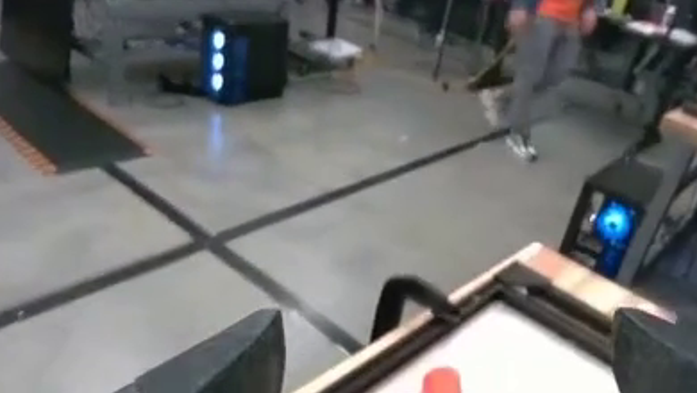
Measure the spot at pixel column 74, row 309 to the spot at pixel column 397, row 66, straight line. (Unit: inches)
Estimated: 146.9 in.

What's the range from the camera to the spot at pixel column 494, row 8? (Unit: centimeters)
501.2 cm or so.

